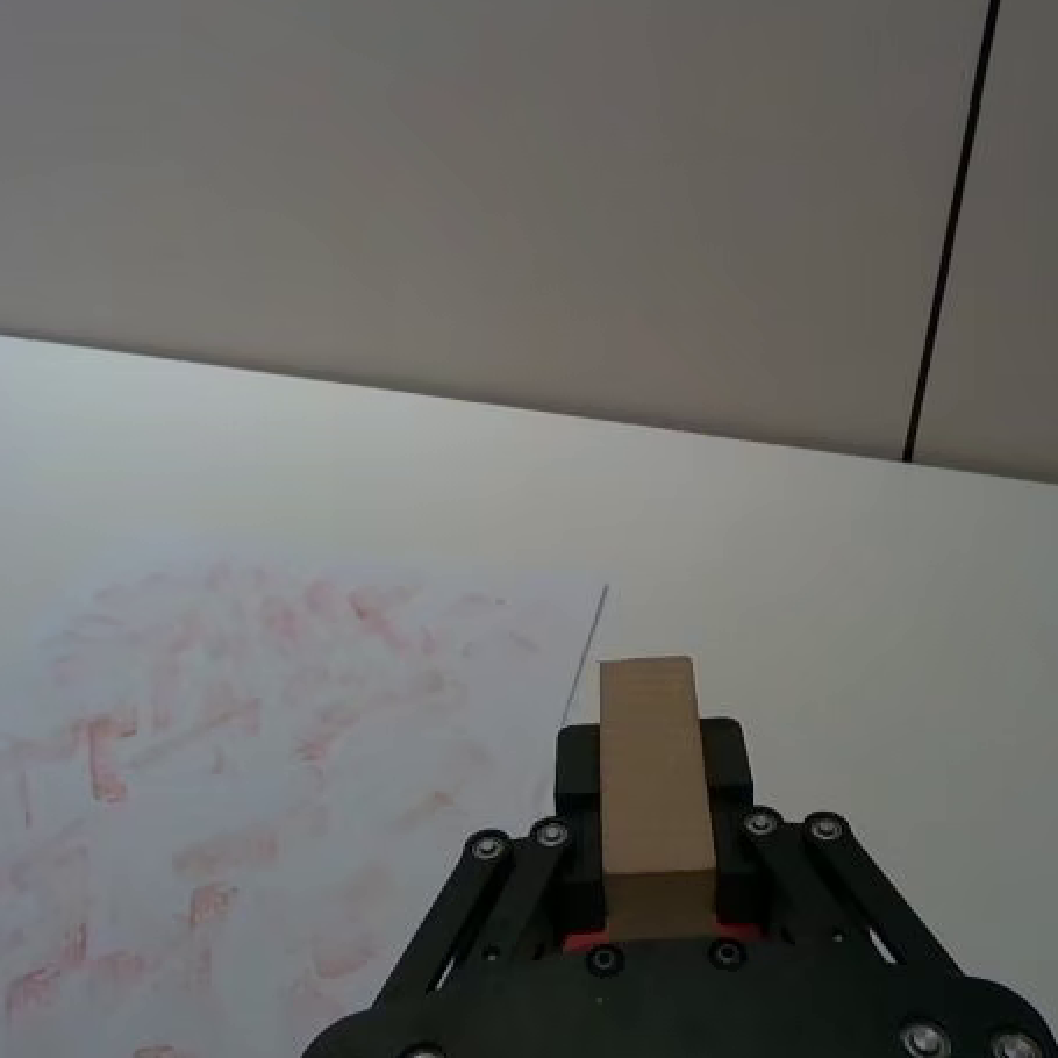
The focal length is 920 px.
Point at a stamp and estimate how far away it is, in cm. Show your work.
Location: (647, 789)
Edge pixels: (601, 800), (710, 795)
Span in pixels = √((710 - 601)² + (800 - 795)²) = 109 px
Real span ≈ 1.8 cm
Distance from the camera = focal length · real span / span in pixels = 920 · 1.8 / 109 = 15.2 cm
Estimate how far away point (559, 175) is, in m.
0.449
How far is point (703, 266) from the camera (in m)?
0.455
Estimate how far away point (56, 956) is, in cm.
23.9
